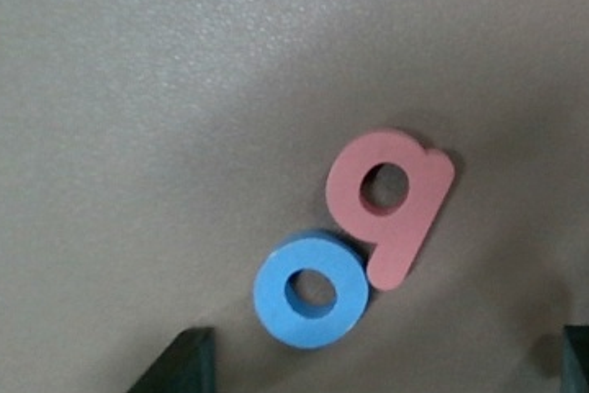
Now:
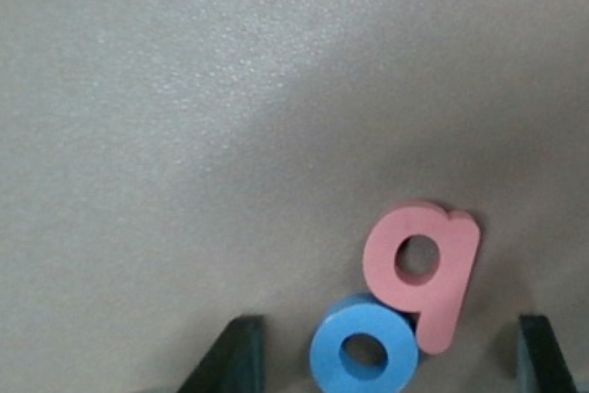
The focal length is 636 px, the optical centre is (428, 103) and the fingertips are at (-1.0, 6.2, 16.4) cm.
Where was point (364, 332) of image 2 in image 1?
[311, 268]
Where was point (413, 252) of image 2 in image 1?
[380, 182]
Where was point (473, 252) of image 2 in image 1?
[445, 190]
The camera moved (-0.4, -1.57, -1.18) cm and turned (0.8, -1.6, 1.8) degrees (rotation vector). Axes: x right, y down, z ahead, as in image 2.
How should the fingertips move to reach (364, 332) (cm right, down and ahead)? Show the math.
Match in image 1: (311, 268)
Lens distortion: small
Corrected for the turn = (311, 268) rotated by (-0.8, 1.6, -1.8) degrees = (334, 280)
Parallax in y = 280 - 332 = -52 px
Pixels from centre = 280 - 103 = 177 px
Depth = (focal length · move down - pixels from centre · move ahead) / parallax = (636 · (-1.57) - 177 · (-1.18)) / (-52) = (-998.52 - (-208.86)) / (-52) = -789.66 / (-52) = 15.2 cm
Right of the camera = (x - centre x) · depth / focal length = (364 - 428) · 15.2 / 636 = -1.5 cm
Down from the camera = (y - centre y) · depth / focal length = (332 - 103) · 15.2 / 636 = 5.5 cm
From the fingertips = (right, down, depth) - fingertips = (-1.5, 5.5, 15.2) - (-1.0, 6.2, 16.4) = (-0.5, -0.7, -1.2) cm
Between the fingers? yes
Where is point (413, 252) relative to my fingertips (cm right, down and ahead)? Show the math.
Match in image 1: (380, 182)
Lens distortion: small
Corrected for the turn = (380, 182) rotated by (-0.8, 1.6, -1.8) degrees = (400, 192)
Parallax in y = 192 - 252 = -60 px
Pixels from centre = 192 - 103 = 89 px
Depth = (focal length · move down - pixels from centre · move ahead) / parallax = (636 · (-1.57) - 89 · (-1.18)) / (-60) = (-998.52 - (-105.02)) / (-60) = -893.5 / (-60) = 14.9 cm
Right of the camera = (x - centre x) · depth / focal length = (413 - 428) · 14.9 / 636 = -0.4 cm
Down from the camera = (y - centre y) · depth / focal length = (252 - 103) · 14.9 / 636 = 3.5 cm
From the fingertips = (right, down, depth) - fingertips = (-0.4, 3.5, 14.9) - (-1.0, 6.2, 16.4) = (0.6, -2.7, -1.5) cm
Between the fingers? no
